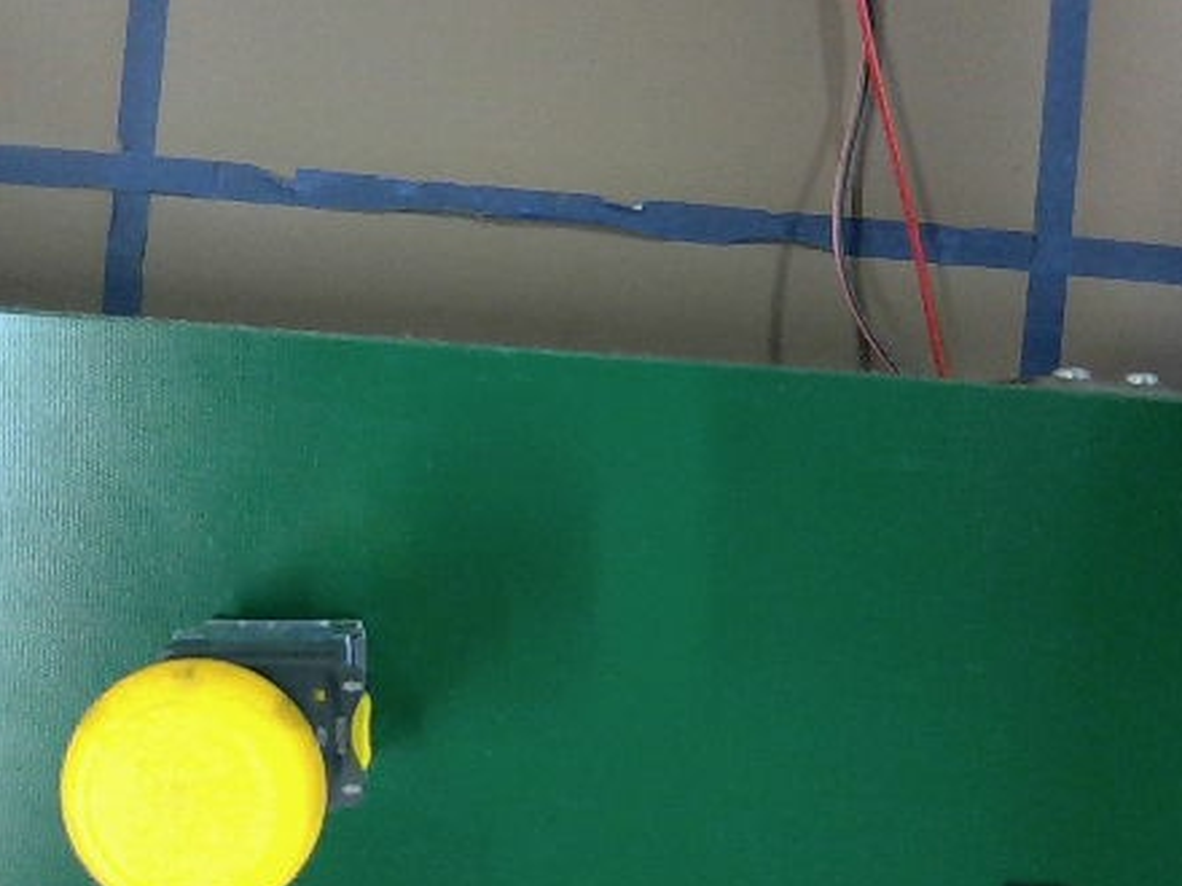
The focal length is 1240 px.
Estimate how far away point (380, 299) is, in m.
0.32
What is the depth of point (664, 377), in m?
0.25
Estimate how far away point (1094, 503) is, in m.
0.25
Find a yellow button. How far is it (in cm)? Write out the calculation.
Location: (194, 782)
Edge pixels: (63, 789), (326, 789)
Size in pixels = 326 - 63 = 263 px
Real size ≈ 4.0 cm
Distance = focal length × real size / size in pixels = 1240 × 4.0 / 263 = 18.9 cm
